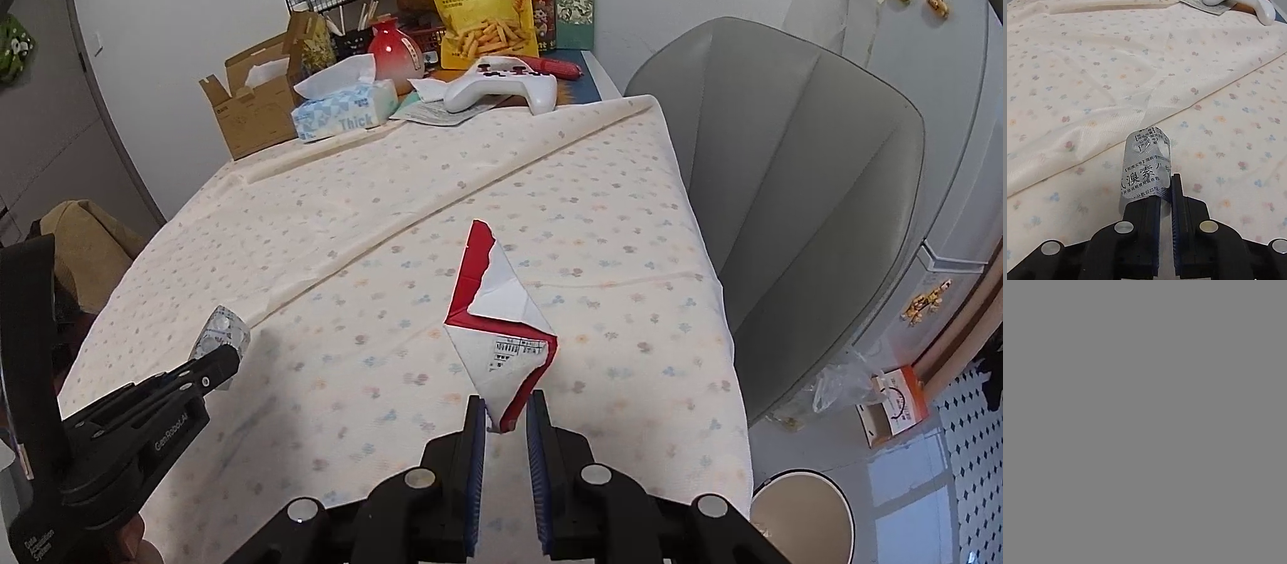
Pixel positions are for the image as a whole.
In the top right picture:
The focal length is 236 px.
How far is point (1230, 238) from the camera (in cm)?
7.0
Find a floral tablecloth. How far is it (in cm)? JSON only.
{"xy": [1048, 92], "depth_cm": 22.1}
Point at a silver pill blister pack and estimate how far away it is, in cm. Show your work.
Location: (1146, 165)
Endpoints: (1122, 168), (1170, 170)
Apparent span = √((1170 − 1122)² + (170 − 168)²) = 48 px
Real span ≈ 2.5 cm
Depth = focal length × real span / apparent span = 236 × 2.5 / 48 = 12.3 cm
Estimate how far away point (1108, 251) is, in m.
0.065
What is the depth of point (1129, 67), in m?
0.260
